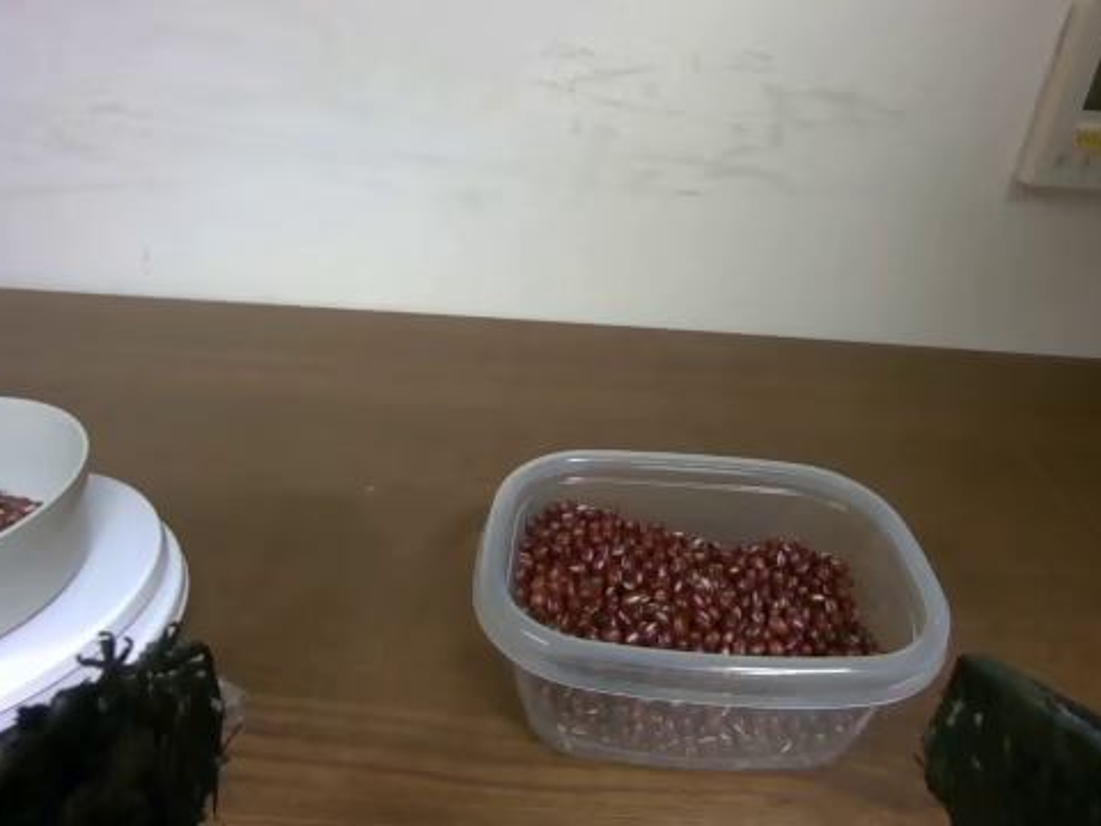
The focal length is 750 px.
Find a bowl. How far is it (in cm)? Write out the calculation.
Pixel: (652, 707)
Endpoints: (472, 599), (949, 626)
Size in the image = √((949 - 472)² + (626 - 599)²) = 478 px
Actual size ≈ 15.7 cm
Distance from the camera = focal length · actual size / size in the image = 750 · 15.7 / 478 = 24.6 cm
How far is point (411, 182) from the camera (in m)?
0.578
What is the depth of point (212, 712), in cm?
9.6
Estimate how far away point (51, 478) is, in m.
0.307
